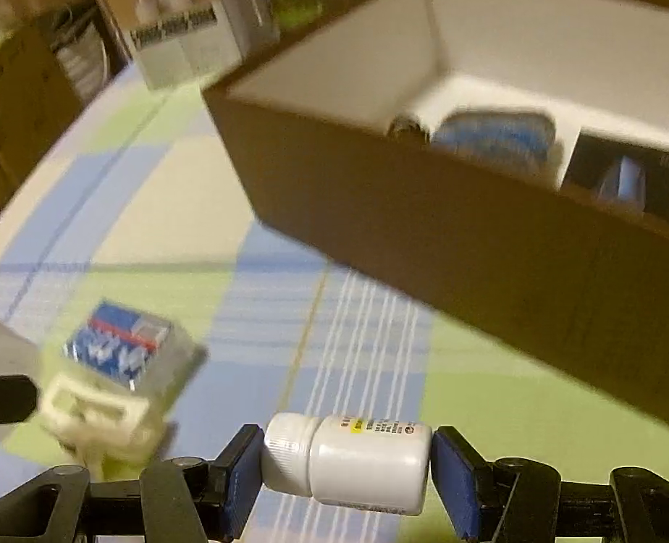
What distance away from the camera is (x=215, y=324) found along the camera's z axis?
344 millimetres

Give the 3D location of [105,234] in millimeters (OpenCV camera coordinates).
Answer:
(-203, -35, 450)

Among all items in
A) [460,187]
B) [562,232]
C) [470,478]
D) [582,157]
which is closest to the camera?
[470,478]

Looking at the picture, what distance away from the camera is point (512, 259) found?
0.225 metres

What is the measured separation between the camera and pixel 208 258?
0.389 m

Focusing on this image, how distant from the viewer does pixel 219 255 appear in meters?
0.389

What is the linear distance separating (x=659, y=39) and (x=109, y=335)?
42.6 centimetres

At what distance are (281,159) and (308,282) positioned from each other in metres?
0.086

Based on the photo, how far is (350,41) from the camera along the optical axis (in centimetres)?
39.0

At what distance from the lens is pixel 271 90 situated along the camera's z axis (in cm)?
35.4

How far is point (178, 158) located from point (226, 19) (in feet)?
0.638

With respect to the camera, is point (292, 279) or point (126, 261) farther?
point (126, 261)

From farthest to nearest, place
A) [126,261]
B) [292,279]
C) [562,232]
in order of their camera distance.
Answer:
[126,261] → [292,279] → [562,232]

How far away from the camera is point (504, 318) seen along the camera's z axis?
0.260 metres

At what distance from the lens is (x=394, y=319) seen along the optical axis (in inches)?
12.25

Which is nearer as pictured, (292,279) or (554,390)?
(554,390)

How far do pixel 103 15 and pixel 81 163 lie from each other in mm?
1189

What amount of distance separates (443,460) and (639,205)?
0.706 ft

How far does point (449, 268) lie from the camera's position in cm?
26.4

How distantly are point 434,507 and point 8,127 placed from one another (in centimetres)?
125.8

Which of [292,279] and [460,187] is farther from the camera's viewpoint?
[292,279]

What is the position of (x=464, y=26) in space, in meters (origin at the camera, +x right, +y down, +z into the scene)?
(0.112, -0.216, 0.430)

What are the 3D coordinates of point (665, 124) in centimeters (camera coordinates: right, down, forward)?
(25.6, -11.9, 35.3)
